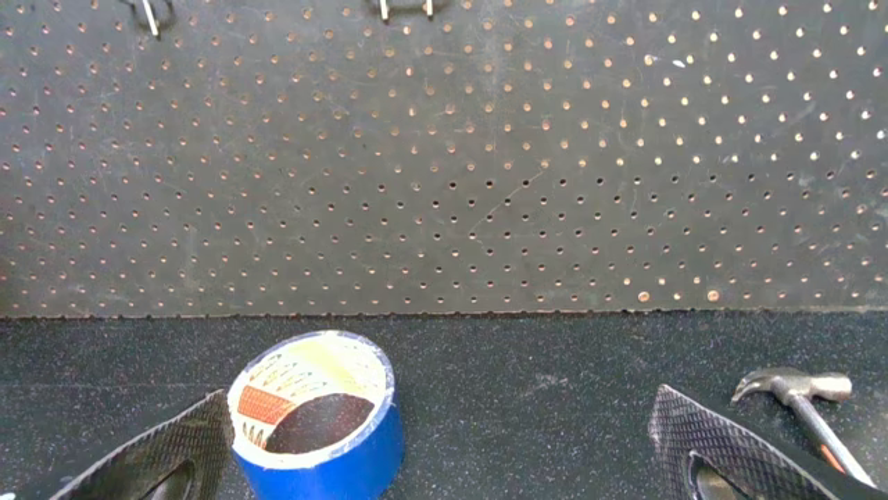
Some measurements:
Was the camera aimed too far left to have the hammer @ 791,386 centred?
Answer:
yes
Using column numbers that increase to the right, is the column of the tape roll @ 333,452 the smaller number compared with the hammer @ 791,386?
Answer:
yes
